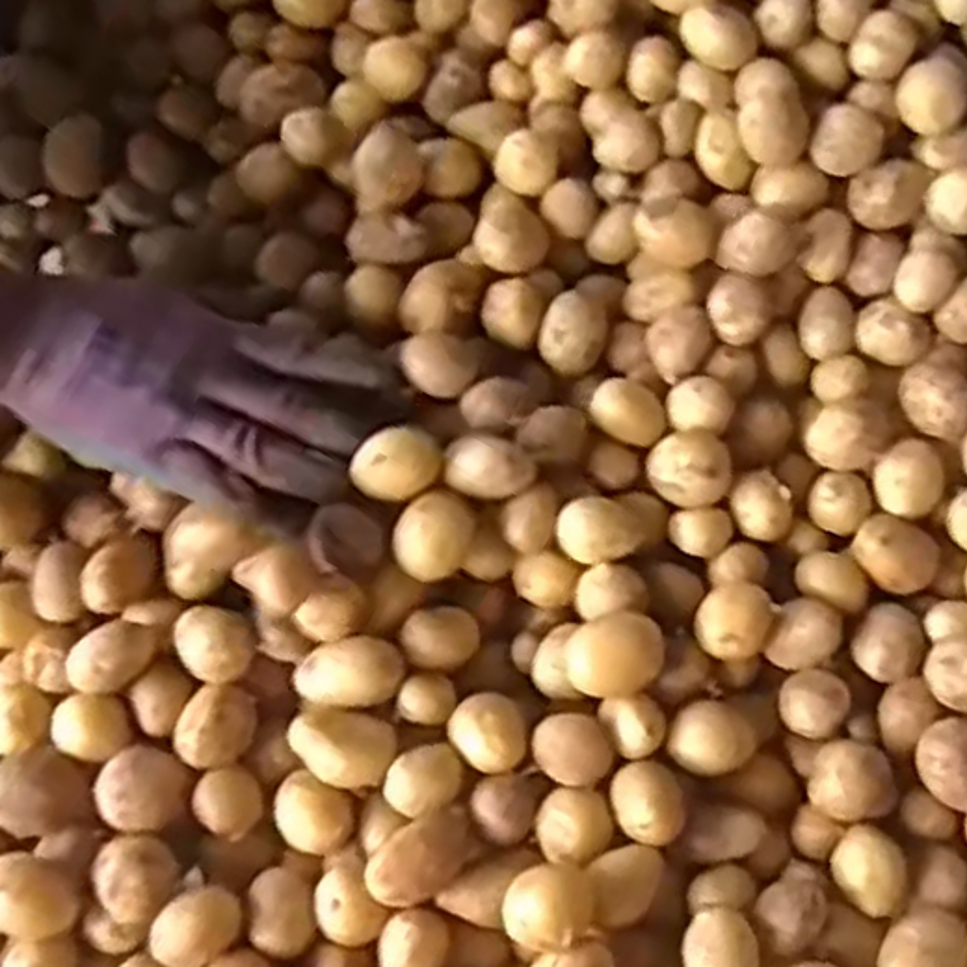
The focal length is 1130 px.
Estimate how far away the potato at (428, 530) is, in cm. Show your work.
Endpoints: (434, 490), (434, 582)
True size ≈ 4.0 cm
Size in pixels = 582 - 490 = 92 px
Distance from the camera = focal length · true size / size in pixels = 1130 · 4.0 / 92 = 49.1 cm
